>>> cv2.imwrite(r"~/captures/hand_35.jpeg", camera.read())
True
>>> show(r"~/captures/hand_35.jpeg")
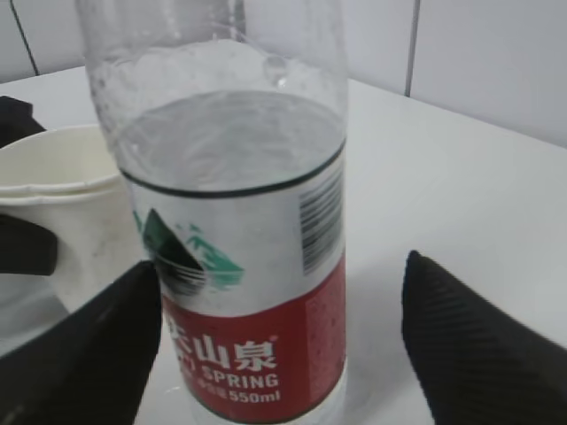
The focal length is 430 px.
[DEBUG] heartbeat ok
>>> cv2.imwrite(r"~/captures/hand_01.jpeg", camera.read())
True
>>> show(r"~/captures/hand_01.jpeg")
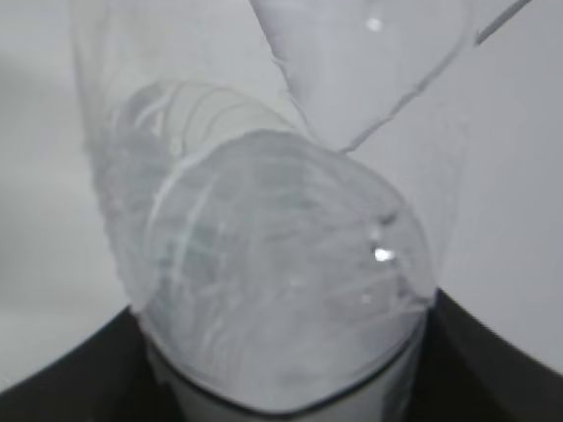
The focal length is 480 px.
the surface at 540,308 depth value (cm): 30.3
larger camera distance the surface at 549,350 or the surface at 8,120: surface at 549,350
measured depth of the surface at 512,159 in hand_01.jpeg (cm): 32.8
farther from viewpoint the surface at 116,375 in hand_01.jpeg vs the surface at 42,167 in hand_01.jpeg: surface at 42,167 in hand_01.jpeg
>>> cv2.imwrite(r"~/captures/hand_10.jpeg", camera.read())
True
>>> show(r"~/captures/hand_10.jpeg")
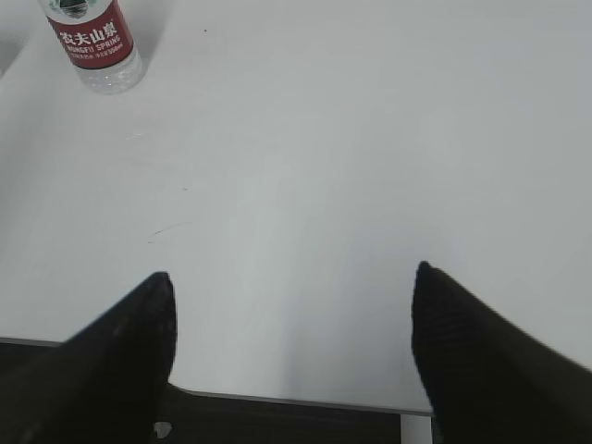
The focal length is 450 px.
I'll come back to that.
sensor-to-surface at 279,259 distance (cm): 36.1
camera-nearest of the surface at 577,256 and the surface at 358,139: surface at 577,256
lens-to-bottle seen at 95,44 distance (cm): 41.7
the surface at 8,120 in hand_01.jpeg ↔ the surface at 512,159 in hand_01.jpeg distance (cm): 30.8
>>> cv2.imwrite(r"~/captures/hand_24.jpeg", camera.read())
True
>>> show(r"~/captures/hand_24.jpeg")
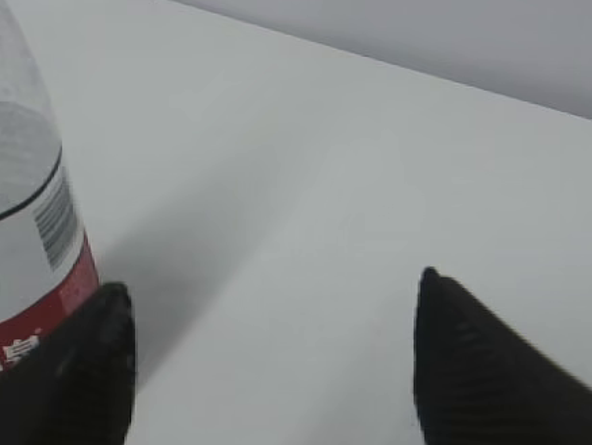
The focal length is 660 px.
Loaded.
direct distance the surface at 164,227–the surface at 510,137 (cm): 21.4
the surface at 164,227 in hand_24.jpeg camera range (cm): 34.9
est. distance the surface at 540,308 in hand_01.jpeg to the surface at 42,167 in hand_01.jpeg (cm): 29.9
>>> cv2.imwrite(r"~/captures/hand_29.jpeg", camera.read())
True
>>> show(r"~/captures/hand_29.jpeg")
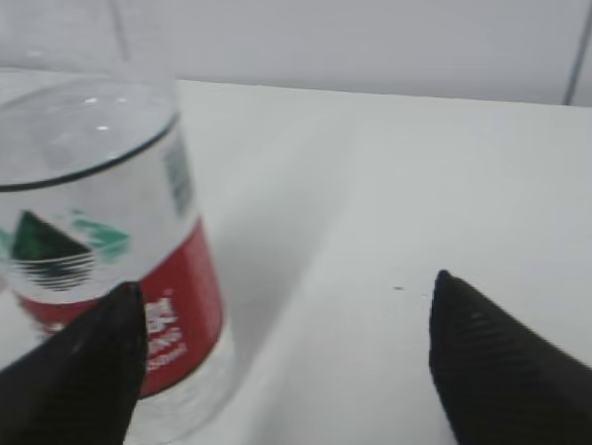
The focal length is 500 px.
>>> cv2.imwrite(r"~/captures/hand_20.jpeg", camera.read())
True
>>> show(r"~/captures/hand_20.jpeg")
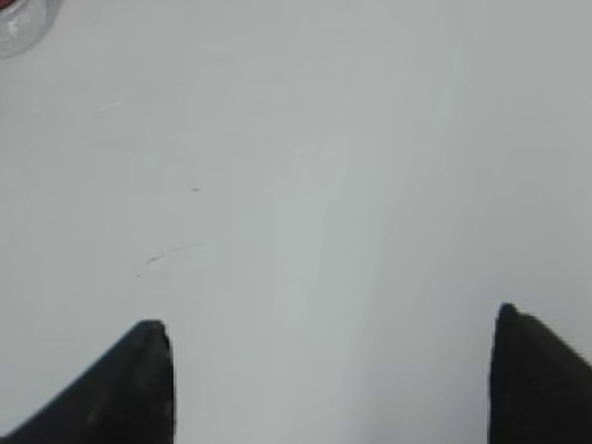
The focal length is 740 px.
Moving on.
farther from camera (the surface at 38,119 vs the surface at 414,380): surface at 38,119
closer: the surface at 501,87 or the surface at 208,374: surface at 208,374
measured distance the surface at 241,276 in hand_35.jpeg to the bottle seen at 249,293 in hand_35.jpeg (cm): 0.6
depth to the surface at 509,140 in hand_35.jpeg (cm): 37.1
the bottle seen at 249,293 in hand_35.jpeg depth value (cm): 10.9
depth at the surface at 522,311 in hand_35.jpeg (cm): 21.8
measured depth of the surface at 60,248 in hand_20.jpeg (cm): 40.0
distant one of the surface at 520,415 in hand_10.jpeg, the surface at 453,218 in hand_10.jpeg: surface at 453,218 in hand_10.jpeg
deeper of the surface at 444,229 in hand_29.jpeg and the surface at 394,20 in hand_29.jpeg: surface at 394,20 in hand_29.jpeg
